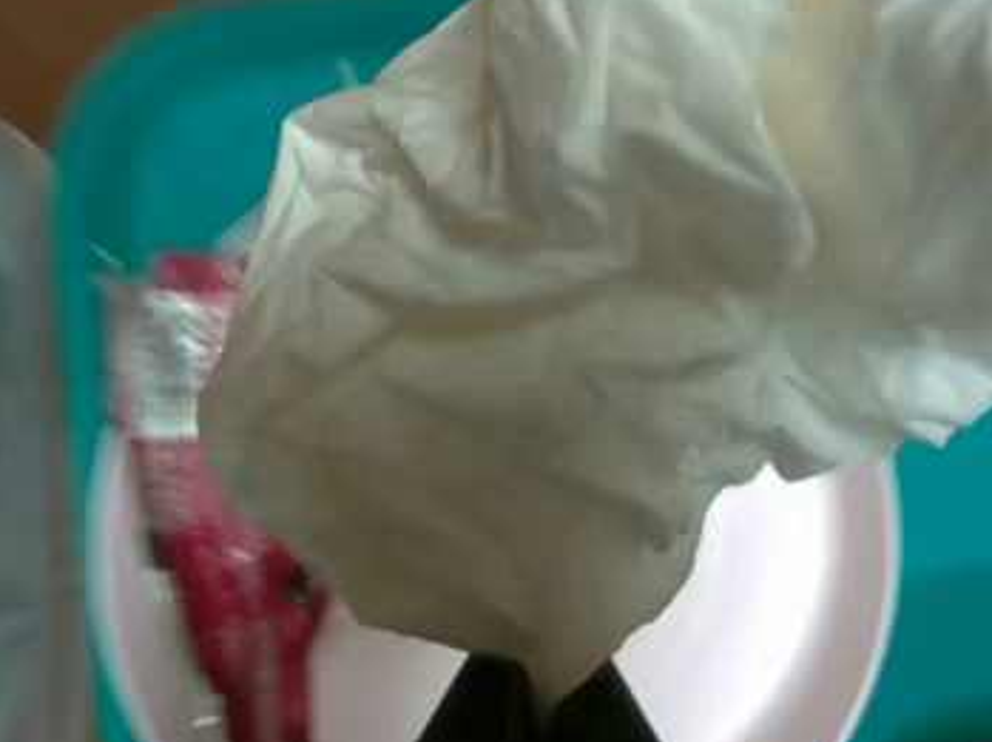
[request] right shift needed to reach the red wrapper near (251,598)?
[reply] No.
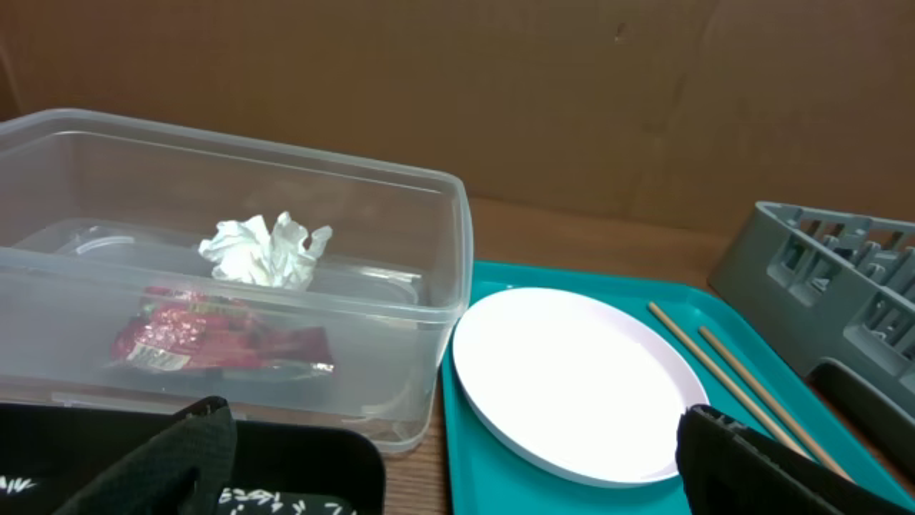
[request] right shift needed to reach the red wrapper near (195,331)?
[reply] No.
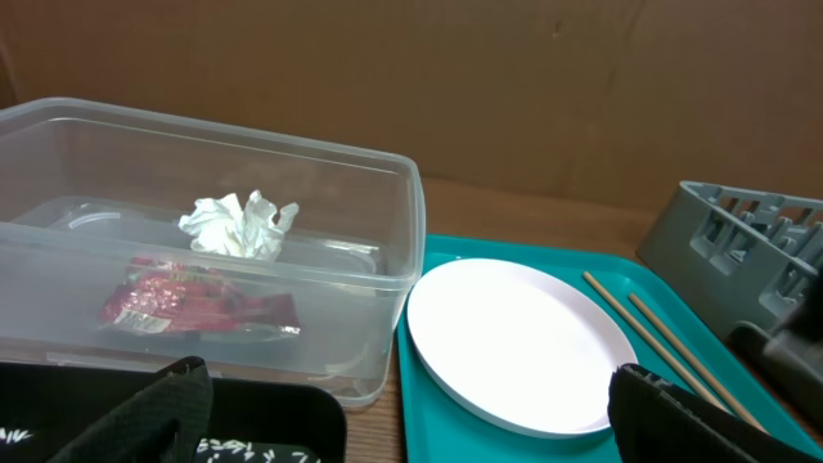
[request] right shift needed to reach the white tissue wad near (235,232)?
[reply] No.
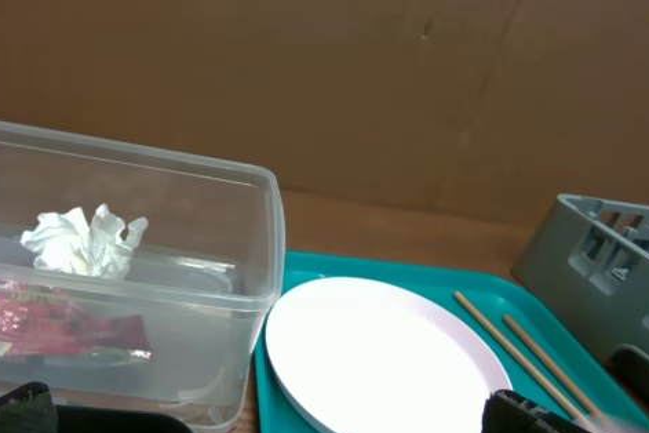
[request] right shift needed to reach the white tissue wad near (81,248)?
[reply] No.
